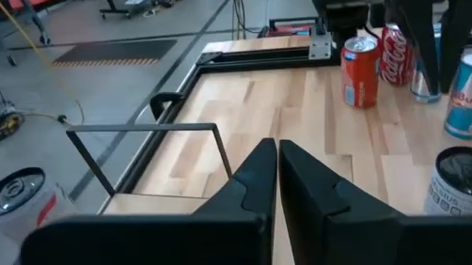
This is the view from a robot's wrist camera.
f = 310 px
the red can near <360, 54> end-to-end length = 13 centimetres.
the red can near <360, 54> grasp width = 6 centimetres.
